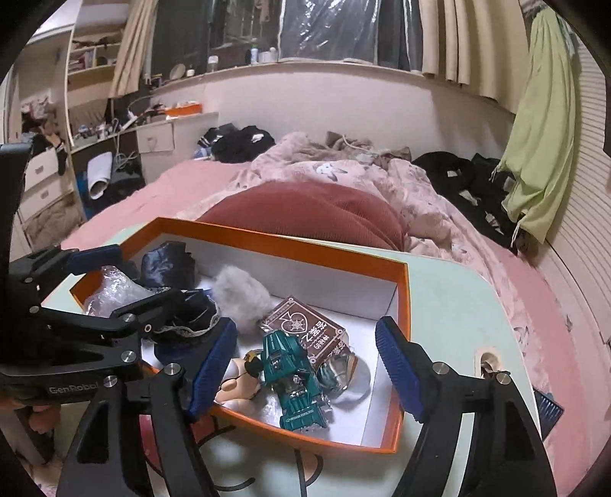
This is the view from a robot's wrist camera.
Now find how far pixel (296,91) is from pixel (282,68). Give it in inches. ~7.2 inches.
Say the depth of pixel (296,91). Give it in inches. ~42.0 inches.
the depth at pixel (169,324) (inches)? ~5.0 inches.
